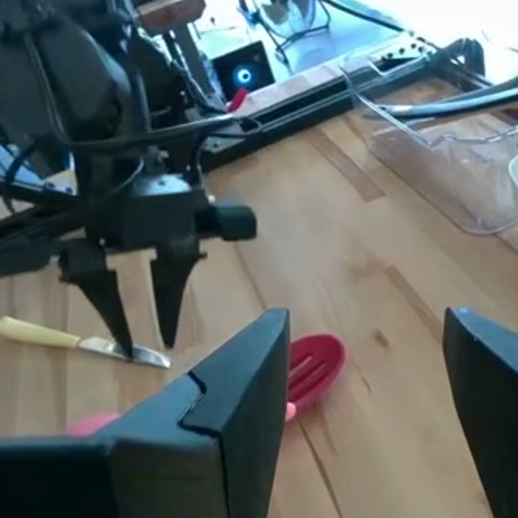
Along the gripper's pointing direction, how far is the fingertip plane from the cream-handled knife at (79, 338)? Roughly is fine. Answer in a sentence. I'd say 321mm.
In the gripper's own frame, what is the left/right and up/down move toward the cream-handled knife at (79, 338)? Roughly is fine. Answer in a sentence. The move is 247mm to the left and 194mm down.
